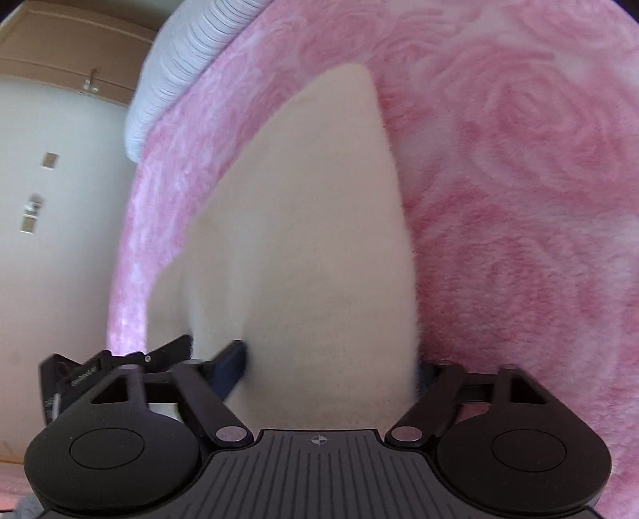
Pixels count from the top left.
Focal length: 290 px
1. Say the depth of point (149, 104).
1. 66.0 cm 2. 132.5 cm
1.
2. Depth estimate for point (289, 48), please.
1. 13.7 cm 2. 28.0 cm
2.
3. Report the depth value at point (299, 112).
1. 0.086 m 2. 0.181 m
2.
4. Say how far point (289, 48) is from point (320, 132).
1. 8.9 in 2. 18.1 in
1.
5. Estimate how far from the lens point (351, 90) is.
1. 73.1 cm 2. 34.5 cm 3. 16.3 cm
3.
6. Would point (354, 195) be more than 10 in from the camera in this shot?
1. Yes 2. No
2.
